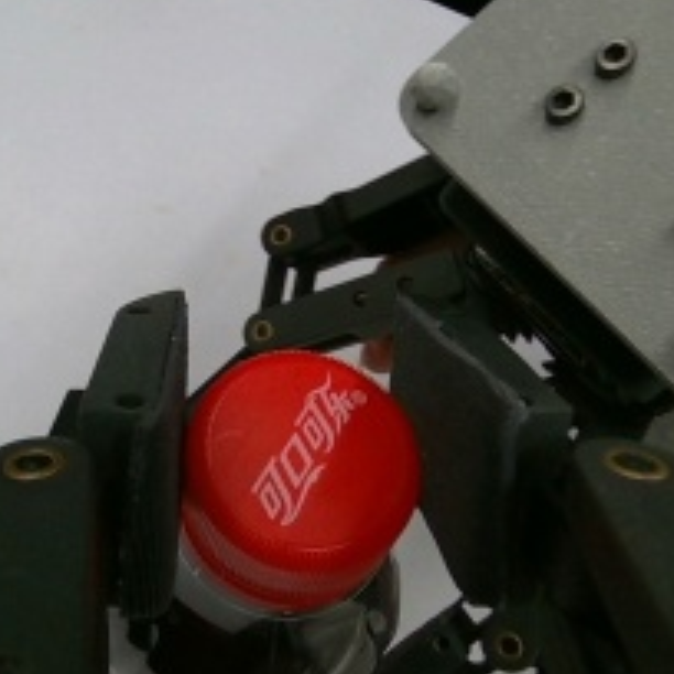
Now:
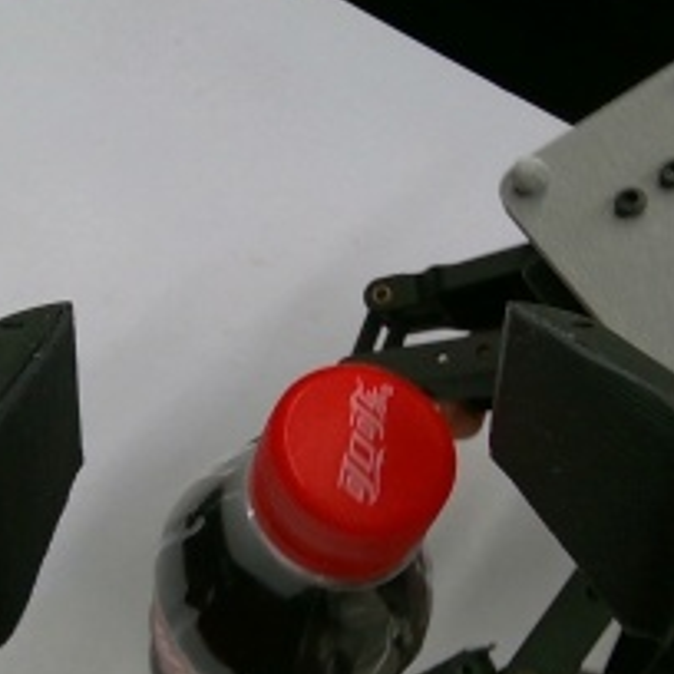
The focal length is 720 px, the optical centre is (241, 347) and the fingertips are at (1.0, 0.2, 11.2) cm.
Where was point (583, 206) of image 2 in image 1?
[505, 117]
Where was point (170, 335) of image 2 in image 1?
[77, 302]
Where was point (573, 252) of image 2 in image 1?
[501, 178]
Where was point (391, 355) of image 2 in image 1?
[302, 304]
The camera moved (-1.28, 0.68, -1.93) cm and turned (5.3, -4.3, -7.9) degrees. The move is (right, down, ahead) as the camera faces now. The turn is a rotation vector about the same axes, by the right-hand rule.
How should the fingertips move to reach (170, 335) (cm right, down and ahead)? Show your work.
Match in image 1: (77, 302)
Lens distortion: small
Corrected for the turn = (77, 302) rotated by (-5.3, 4.3, 7.9) degrees = (136, 351)
Disparity in x = 136 − 170 = -34 px
Pixels from centre = 136 − 241 = -105 px
Depth = (focal length × move right − pixels from centre × move ahead) / disparity = (720 × (-1.28) − (-105) × (-1.93)) / (-34) = (-921.6 − 202.65) / (-34) = -1124.25 / (-34) = 33.1 cm
Right of the camera = (x − centre x) × depth / focal length = (170 − 241) × 33.1 / 720 = -3.3 cm
Down from the camera = (y − centre y) × depth / focal length = (335 − 347) × 33.1 / 720 = -0.6 cm
Offset = (right, down, depth) − fingertips = (-3.3, -0.6, 33.1) − (1.0, 0.2, 11.2) = (-4.3, -0.8, 21.9) cm
Between the fingers? no
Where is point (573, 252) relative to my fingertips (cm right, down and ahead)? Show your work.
Match in image 1: (501, 178)
Lens distortion: small
Corrected for the turn = (501, 178) rotated by (-5.3, 4.3, 7.9) degrees = (576, 284)
Disparity in y = 284 − 252 = 32 px
Pixels from centre = 284 − 347 = -63 px
Depth = (focal length × move down − pixels from centre × move ahead) / disparity = (720 × 0.68 − (-63) × (-1.93)) / 32 = (489.6 − 121.59) / 32 = 368.01 / 32 = 11.5 cm
Right of the camera = (x − centre x) × depth / focal length = (573 − 241) × 11.5 / 720 = 5.3 cm
Down from the camera = (y − centre y) × depth / focal length = (252 − 347) × 11.5 / 720 = -1.5 cm
Offset = (right, down, depth) − fingertips = (5.3, -1.5, 11.5) − (1.0, 0.2, 11.2) = (4.3, -1.7, 0.3) cm
Between the fingers? maybe
